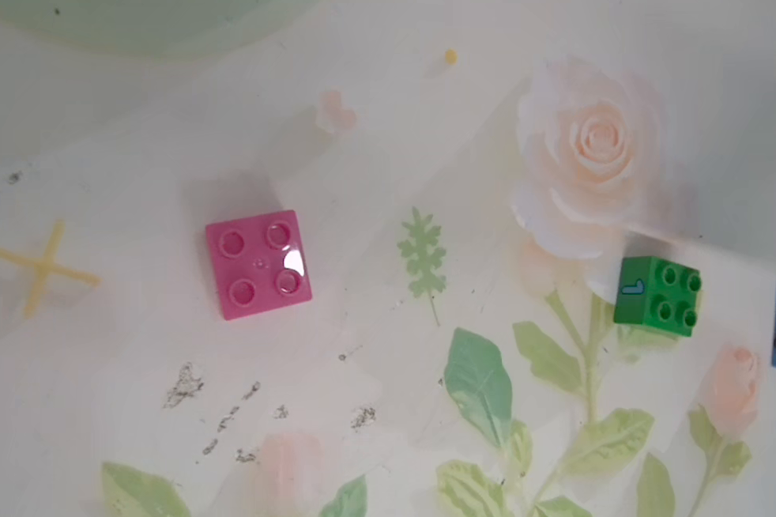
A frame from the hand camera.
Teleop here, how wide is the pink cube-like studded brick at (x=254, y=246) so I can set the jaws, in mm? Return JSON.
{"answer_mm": 31}

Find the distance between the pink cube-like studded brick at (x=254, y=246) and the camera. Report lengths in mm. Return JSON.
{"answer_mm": 185}

